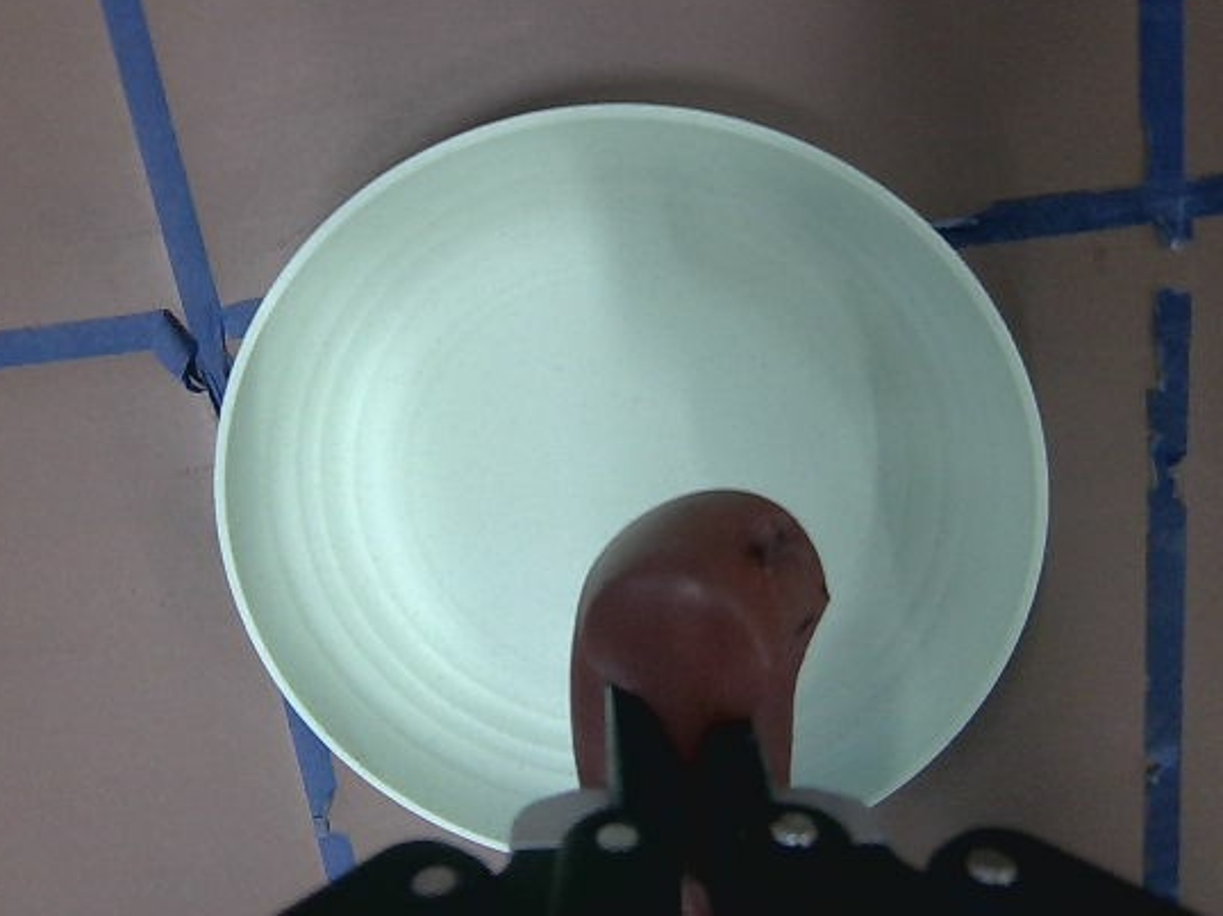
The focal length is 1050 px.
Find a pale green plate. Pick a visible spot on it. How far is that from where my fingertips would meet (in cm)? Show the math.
Where the fingertips would meet: at (674, 752), depth ≈ 16.0 cm
Pale green plate: at (583, 314), depth ≈ 26.1 cm
Forward = object depth − fingertip depth = 26.1 − 16.0 = 10.1 cm
Right of the fingertips ≈ -1.5 cm
Down from the fingertips ≈ -7.2 cm
Straight-line distance = √(forward² + right² + down²) = √(10.1² + (-1.5)² + (-7.2)²) = 12.5 cm
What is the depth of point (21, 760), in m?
0.316
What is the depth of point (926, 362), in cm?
25.0
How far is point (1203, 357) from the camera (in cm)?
25.9
